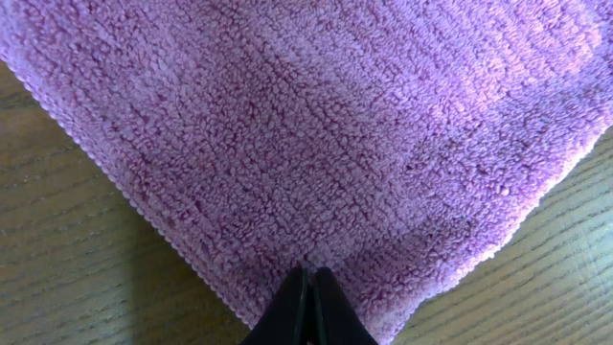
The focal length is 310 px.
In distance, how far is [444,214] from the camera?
102 mm

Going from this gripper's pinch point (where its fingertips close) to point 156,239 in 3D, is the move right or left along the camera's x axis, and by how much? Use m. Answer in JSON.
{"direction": "left", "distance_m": 0.043}

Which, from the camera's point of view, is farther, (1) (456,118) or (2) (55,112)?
(1) (456,118)

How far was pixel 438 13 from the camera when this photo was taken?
0.10m

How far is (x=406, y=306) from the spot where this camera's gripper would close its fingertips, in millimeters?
33

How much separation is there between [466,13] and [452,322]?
0.11 m

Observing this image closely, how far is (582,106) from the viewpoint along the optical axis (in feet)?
0.36

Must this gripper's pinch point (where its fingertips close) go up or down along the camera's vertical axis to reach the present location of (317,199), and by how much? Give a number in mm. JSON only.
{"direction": "up", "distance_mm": 25}

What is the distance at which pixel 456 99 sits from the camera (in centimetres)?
10.5

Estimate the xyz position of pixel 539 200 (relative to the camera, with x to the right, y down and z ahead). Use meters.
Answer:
(0.086, 0.010, 0.115)

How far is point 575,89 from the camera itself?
0.364 feet

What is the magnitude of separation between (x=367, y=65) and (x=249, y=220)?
0.202 feet

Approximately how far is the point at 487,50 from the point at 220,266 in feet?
0.37

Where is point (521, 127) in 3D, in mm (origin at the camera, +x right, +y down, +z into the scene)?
(74, -16, 107)

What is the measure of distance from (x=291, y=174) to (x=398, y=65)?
0.165ft

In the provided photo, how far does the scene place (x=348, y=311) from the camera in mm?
66

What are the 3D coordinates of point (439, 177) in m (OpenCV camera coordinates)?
(0.043, 0.002, 0.102)

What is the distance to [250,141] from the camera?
9.4 centimetres

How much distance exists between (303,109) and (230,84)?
0.02 metres

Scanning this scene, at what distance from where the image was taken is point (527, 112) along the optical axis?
0.356ft

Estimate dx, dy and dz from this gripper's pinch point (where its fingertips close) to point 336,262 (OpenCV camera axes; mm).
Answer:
(10, -6, 2)

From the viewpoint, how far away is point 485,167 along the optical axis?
4.09 inches

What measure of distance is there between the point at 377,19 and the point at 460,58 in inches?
1.24
